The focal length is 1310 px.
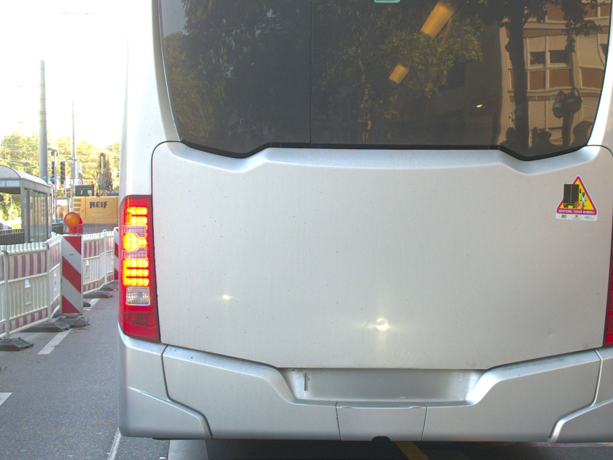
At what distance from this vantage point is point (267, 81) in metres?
6.07

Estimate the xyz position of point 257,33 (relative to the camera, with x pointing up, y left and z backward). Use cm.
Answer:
(91, 23, -609)

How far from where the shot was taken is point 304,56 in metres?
6.03

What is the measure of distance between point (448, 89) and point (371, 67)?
0.38 meters

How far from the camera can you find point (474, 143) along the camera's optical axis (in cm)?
607

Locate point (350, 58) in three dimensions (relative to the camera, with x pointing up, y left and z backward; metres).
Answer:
(0.78, -0.20, -6.04)

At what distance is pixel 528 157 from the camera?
6061mm

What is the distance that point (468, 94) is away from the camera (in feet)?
19.8

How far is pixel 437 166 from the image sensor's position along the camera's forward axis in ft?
19.8

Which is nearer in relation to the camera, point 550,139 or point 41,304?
point 550,139

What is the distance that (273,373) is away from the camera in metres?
6.06

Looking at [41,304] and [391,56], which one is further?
[41,304]

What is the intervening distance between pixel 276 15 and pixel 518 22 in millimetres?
1116

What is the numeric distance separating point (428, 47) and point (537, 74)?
1.70 feet

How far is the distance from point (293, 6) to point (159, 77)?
71 centimetres

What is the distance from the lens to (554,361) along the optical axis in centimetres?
607

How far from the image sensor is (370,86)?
20.0 feet

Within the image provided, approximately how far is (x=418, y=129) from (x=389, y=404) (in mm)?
1262

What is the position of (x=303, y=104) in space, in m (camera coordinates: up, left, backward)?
(0.58, 0.02, -6.08)

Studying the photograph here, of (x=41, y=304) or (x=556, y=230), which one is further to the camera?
(x=41, y=304)

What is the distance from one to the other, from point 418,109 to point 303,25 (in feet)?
2.16
